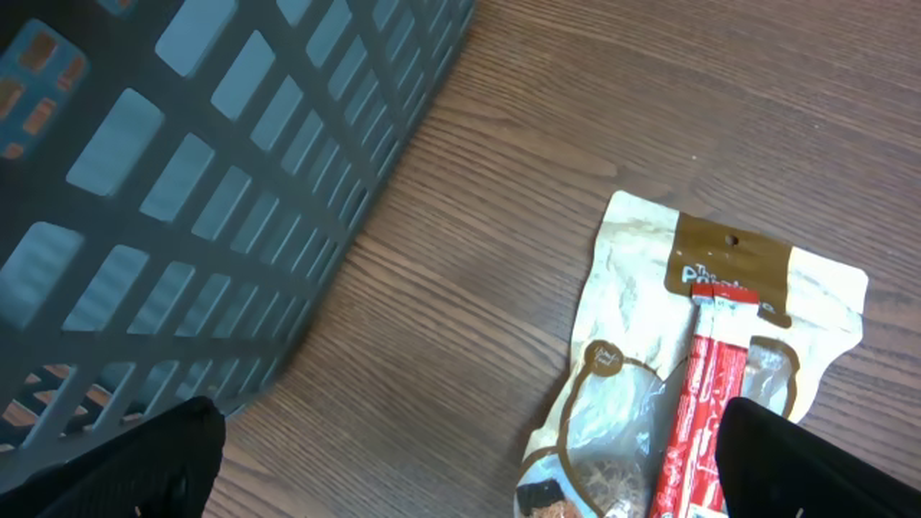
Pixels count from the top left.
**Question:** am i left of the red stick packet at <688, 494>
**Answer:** Yes

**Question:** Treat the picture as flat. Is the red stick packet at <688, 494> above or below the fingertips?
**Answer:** Below

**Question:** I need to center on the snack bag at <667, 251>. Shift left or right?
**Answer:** right

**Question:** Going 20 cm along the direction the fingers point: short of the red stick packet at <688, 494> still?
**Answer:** No

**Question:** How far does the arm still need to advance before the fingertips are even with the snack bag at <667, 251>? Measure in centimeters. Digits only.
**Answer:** 19.4

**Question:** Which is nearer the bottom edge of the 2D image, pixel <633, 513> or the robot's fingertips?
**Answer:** Pixel <633, 513>

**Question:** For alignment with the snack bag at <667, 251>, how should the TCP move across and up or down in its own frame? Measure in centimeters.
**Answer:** right: 12.8, down: 5.0

